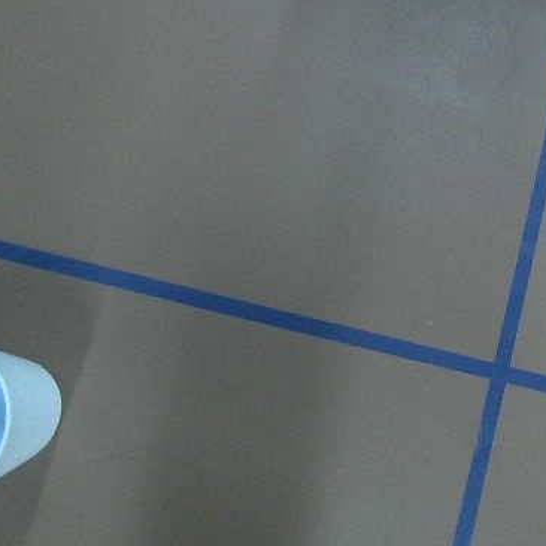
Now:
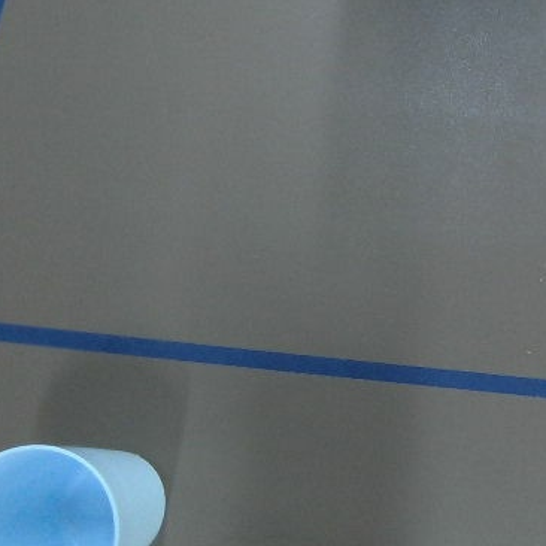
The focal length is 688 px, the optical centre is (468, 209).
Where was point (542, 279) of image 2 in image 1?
[452, 256]
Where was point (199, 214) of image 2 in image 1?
[133, 146]
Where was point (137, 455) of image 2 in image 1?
[40, 365]
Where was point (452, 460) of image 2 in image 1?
[341, 410]
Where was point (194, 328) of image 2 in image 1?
[113, 254]
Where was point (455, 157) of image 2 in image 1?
[389, 130]
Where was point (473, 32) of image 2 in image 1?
[425, 14]
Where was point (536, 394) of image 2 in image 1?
[429, 361]
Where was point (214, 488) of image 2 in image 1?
[110, 407]
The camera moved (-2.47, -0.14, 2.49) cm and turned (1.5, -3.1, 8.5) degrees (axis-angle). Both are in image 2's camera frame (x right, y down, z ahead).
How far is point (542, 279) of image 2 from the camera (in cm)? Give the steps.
Match in image 1: (452, 256)
Lens distortion: small
Corrected for the turn = (452, 256) rotated by (-1.5, 3.1, -8.5) degrees = (498, 273)
Shift in x = 498 - 542 = -44 px
Pixels from centre = 498 - 468 = 30 px
Depth = (focal length * move right - pixels from centre * move ahead) / shift = (688 * (-2.47) - 30 * 2.49) / (-44) = (-1699.36 - 74.7) / (-44) = -1774.06 / (-44) = 40.3 cm
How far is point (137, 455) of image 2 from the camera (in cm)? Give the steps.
Match in image 1: (40, 365)
Lens distortion: small
Corrected for the turn = (40, 365) rotated by (-1.5, 3.1, -8.5) degrees = (115, 437)
Shift in x = 115 - 137 = -22 px
Pixels from centre = 115 - 468 = -353 px
Depth = (focal length * move right - pixels from centre * move ahead) / shift = (688 * (-2.47) - (-353) * 2.49) / (-22) = (-1699.36 - (-878.97)) / (-22) = -820.39 / (-22) = 37.3 cm
